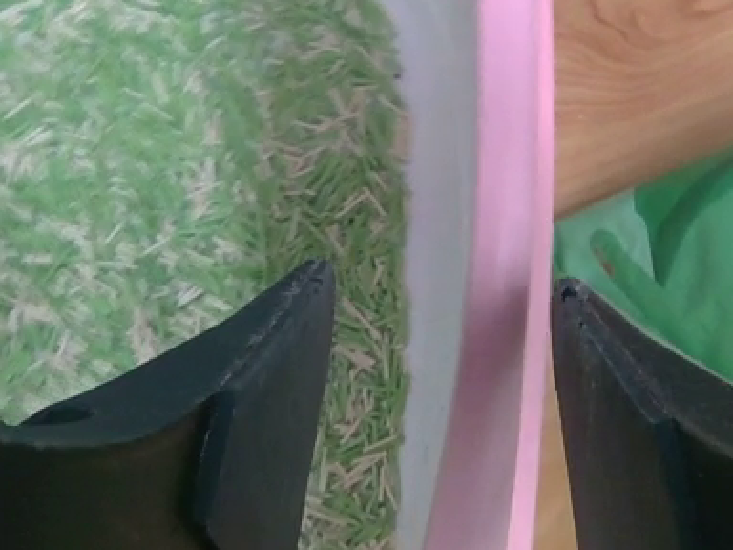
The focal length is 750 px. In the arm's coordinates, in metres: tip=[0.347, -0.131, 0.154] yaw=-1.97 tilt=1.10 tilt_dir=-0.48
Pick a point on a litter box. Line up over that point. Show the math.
Litter box: at (504, 111)
Going straight down, the gripper lands at: (387, 319)
Gap right in the image ≈ 0.011 m
Gap up in the image ≈ 0.034 m
Image right, in the arm's axes = (cos(yaw), sin(yaw)) = (cos(-1.97), sin(-1.97)) = (-0.389, -0.921)
Image up, in the arm's axes = (-sin(yaw), cos(yaw)) = (0.921, -0.389)
Move = gap right × image right + gap up × image up = 0.011 × (-0.389, -0.921) + 0.034 × (0.921, -0.389) = (0.027, -0.023) m
Target = tip + move = (0.347, -0.131) + (0.027, -0.023) = (0.374, -0.154) m
Length of the move = √(0.027² + (-0.023)²) = 0.035 m
Lined up before the move (within 0.02 m)? 0.035 ≥ 0.02, so no
